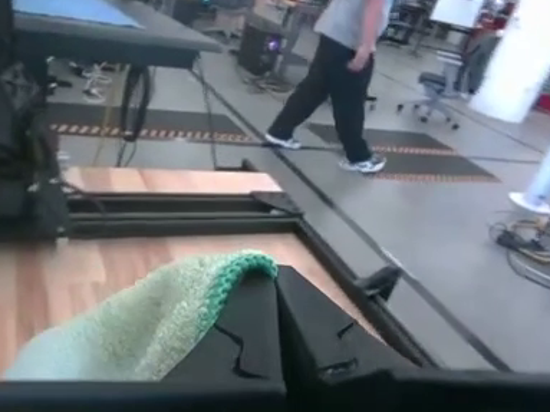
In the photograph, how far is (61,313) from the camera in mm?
404

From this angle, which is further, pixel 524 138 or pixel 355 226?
pixel 524 138

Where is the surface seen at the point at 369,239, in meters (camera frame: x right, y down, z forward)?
(0.497, 0.177, 2.579)

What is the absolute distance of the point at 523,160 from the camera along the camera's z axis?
4823 mm

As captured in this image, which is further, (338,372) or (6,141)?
(6,141)

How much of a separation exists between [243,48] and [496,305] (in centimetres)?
398.3

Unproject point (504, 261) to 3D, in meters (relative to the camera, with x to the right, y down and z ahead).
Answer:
(1.287, 0.317, 2.801)

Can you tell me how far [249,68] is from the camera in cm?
519.5

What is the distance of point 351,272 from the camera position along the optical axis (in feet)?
1.90

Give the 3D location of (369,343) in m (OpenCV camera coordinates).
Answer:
(0.014, 0.020, 0.071)

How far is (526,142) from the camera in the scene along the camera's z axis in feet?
17.79

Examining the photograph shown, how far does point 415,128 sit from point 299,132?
5.305ft

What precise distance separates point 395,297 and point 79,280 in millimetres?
1917

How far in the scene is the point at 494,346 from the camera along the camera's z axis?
207.7cm

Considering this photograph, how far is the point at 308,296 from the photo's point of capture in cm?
8.9

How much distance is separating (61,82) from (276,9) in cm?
280.4

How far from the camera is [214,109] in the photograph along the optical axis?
3783mm

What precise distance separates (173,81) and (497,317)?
3.23m

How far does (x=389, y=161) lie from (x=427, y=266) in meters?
1.45

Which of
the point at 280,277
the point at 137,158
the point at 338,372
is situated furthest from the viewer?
the point at 137,158

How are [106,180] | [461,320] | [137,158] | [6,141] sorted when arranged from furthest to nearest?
[137,158]
[461,320]
[106,180]
[6,141]

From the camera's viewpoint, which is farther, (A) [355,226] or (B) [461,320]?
(A) [355,226]

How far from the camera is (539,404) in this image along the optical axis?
0.04 metres
